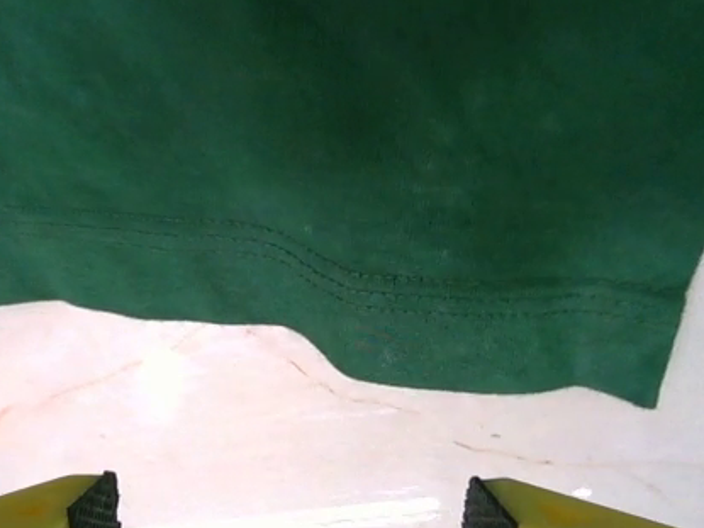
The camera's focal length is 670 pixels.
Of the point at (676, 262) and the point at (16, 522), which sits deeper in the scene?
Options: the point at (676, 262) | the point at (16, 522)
the point at (676, 262)

